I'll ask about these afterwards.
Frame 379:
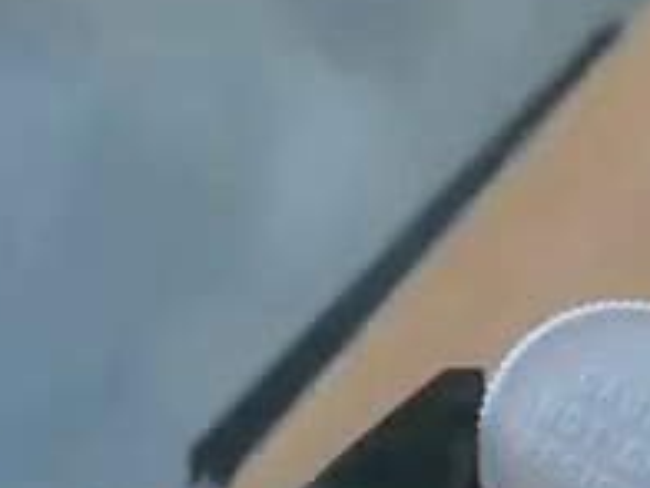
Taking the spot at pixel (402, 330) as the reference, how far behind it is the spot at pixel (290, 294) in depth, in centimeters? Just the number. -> 113
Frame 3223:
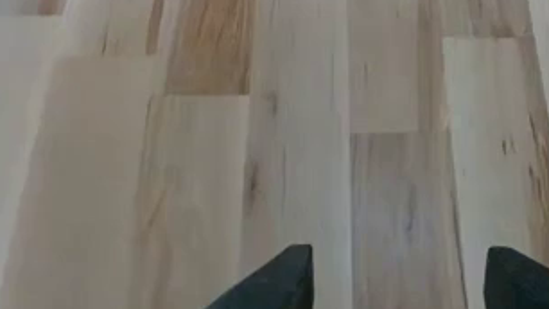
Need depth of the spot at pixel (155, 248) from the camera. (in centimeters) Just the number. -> 23
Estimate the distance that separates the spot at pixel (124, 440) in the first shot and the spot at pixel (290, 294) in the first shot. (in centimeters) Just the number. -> 26
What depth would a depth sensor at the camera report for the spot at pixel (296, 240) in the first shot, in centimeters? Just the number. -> 138
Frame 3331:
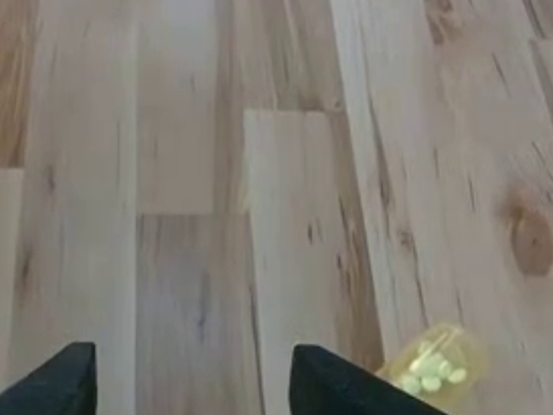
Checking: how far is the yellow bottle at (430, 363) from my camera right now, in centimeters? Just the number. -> 24
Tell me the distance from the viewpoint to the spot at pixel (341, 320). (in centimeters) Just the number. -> 24
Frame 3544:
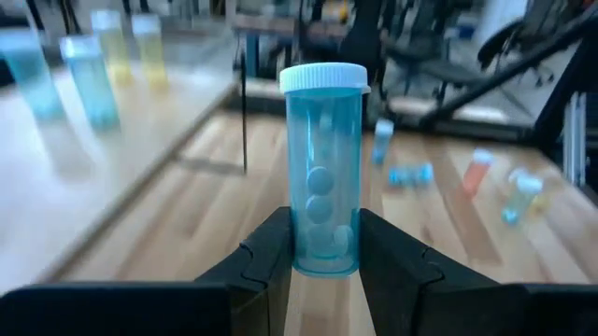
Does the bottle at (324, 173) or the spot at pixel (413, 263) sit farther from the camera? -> bottle at (324, 173)
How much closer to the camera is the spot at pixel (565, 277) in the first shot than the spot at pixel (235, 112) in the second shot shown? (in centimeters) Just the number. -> 4
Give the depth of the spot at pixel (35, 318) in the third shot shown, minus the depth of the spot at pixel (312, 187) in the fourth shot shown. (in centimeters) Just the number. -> 13
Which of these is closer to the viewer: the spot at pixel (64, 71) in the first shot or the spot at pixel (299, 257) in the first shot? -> spot at pixel (299, 257) in the first shot
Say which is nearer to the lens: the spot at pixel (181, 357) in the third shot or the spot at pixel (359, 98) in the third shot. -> spot at pixel (181, 357) in the third shot
